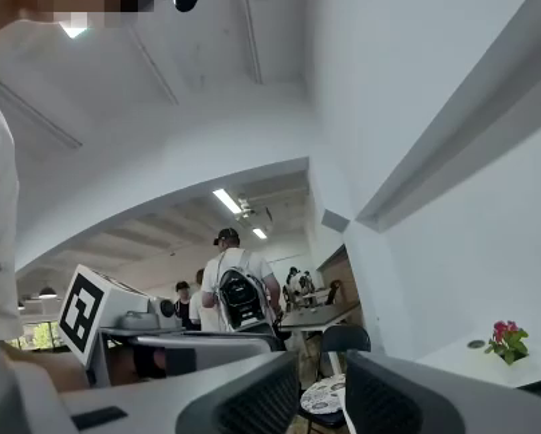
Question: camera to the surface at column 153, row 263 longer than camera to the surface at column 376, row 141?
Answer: Yes

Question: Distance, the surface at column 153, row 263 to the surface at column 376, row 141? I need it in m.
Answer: 5.92 meters

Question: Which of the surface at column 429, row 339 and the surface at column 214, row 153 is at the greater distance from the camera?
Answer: The surface at column 214, row 153

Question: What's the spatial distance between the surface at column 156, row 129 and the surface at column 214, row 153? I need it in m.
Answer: 0.90 meters

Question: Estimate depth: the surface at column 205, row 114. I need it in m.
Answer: 2.07 meters

